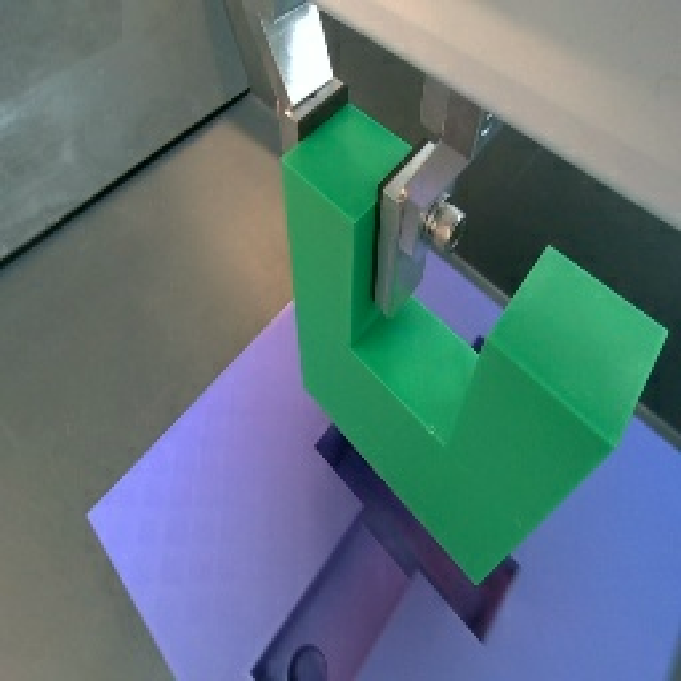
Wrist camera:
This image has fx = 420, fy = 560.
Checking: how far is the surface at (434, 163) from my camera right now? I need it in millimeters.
~114 mm
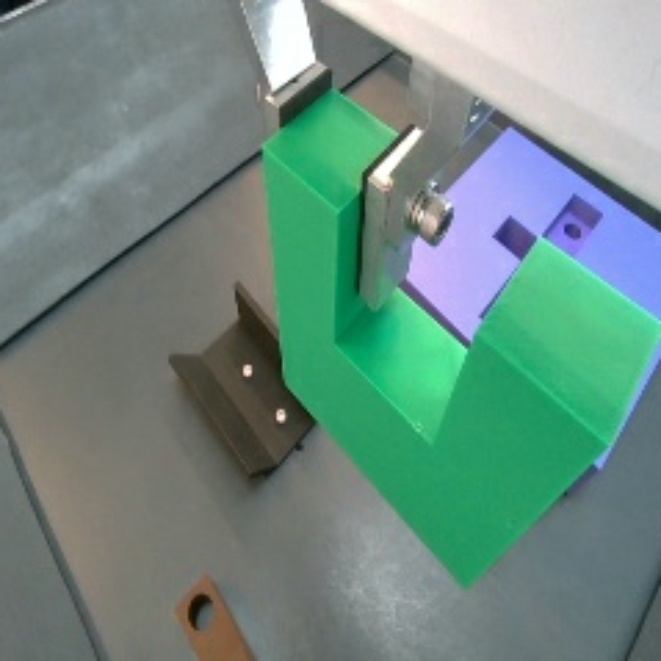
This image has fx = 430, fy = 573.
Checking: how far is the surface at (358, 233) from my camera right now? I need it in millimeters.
~125 mm
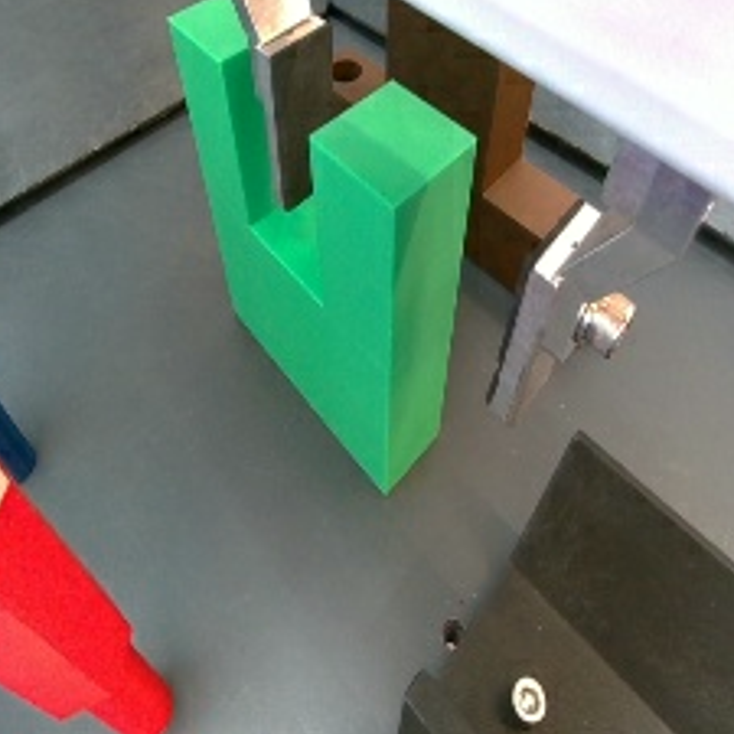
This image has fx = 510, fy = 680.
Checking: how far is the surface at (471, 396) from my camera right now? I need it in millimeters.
~213 mm
